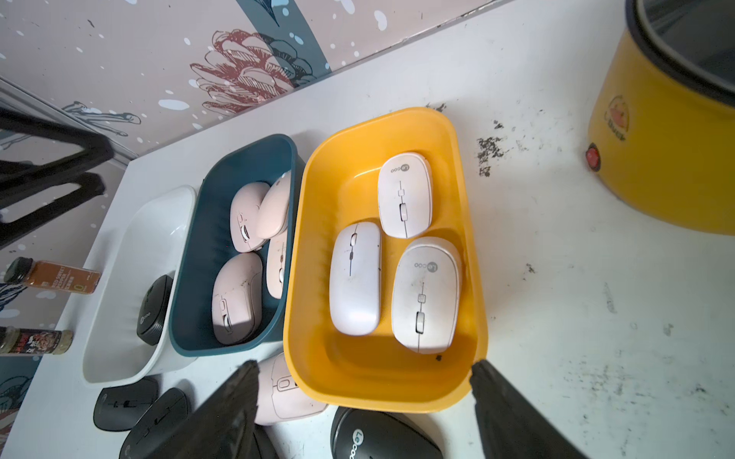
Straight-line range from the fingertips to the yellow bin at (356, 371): 17.0cm.
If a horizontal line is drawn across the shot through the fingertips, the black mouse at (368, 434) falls below it.
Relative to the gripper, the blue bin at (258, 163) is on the left.
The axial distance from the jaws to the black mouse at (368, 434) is 5.0cm.
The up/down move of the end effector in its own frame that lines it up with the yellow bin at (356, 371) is 13.7cm down.
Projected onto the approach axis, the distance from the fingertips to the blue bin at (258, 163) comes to 31.0cm.
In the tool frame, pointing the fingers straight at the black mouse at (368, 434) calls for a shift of 0.2cm to the right and 13.9cm down.
